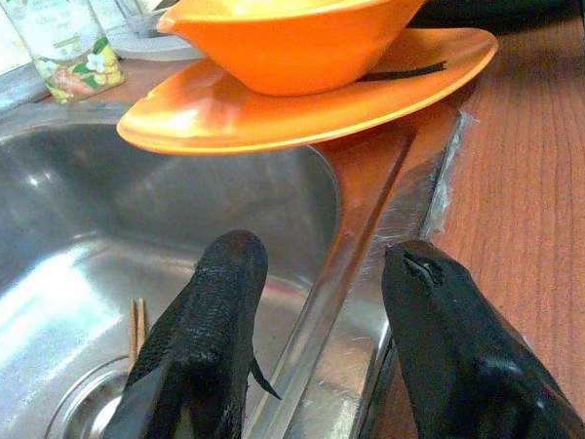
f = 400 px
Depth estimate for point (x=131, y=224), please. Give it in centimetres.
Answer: 40.7
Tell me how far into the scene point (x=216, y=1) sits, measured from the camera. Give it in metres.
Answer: 0.306
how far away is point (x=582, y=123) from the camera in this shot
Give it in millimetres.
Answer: 191
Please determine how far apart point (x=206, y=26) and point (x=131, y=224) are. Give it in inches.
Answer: 10.7
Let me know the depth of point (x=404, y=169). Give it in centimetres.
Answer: 18.2
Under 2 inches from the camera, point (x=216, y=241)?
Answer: Nope
